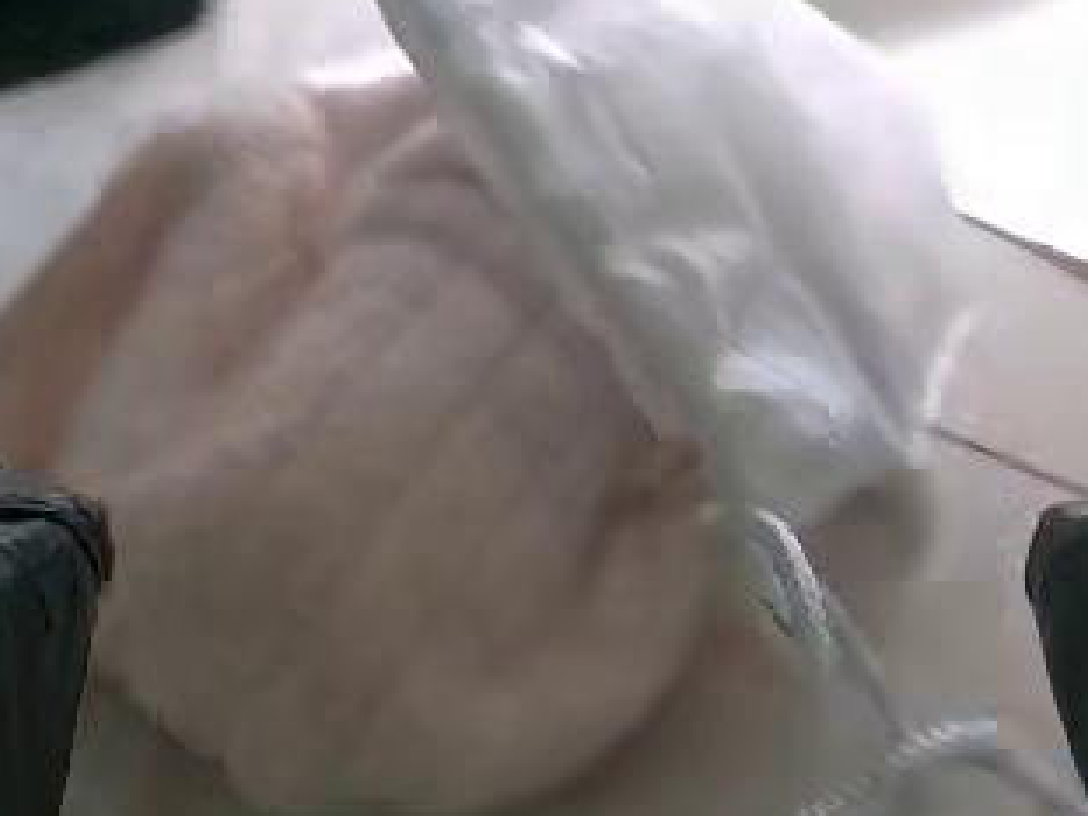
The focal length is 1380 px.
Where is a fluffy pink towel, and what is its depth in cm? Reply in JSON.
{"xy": [411, 534], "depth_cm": 15.1}
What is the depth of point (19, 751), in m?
0.081
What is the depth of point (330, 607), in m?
0.149
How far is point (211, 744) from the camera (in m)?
0.153
